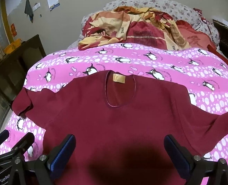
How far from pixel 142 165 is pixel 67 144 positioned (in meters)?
0.15

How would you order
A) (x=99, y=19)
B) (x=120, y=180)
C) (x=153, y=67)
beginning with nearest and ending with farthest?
(x=120, y=180), (x=153, y=67), (x=99, y=19)

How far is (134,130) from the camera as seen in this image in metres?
0.19

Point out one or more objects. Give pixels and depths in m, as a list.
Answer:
- crumpled red-and-yellow quilt (139, 27): 0.616 m

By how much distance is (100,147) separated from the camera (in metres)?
0.19

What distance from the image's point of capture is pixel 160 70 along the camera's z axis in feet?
0.96

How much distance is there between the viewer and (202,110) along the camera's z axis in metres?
0.21

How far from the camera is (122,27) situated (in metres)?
0.62

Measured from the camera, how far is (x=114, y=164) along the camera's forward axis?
16.7cm

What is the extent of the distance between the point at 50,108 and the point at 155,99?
291 millimetres

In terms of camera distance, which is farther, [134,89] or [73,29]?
[73,29]

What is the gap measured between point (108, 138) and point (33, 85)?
412 millimetres

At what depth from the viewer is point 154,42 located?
0.61m

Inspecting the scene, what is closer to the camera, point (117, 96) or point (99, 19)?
point (117, 96)

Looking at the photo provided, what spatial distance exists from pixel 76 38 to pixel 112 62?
48.84 inches

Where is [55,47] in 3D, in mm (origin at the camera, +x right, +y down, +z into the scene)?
(-921, -727, 1398)

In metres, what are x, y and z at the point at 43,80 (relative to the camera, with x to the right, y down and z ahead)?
(-0.289, -0.057, 0.364)

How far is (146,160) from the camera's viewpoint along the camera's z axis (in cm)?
15.9
